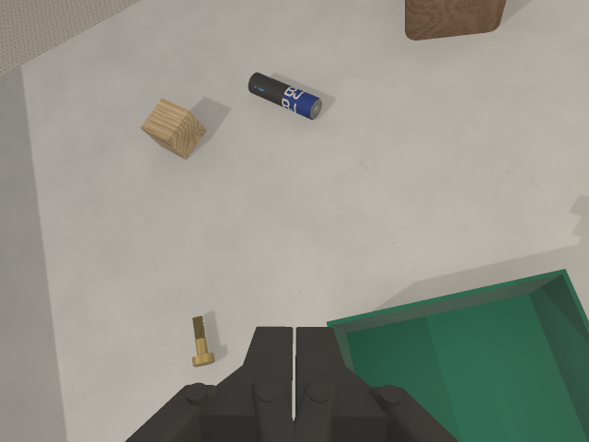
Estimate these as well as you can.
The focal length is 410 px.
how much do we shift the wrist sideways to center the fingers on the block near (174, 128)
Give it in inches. Left by 3.9 in.
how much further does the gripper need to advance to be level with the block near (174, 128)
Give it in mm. 246 mm.
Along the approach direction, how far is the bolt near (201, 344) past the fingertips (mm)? 134 mm.
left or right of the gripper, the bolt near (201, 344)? Left.
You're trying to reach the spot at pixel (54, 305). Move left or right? Left.
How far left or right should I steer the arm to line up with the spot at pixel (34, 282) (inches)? Left by 9.0 in.
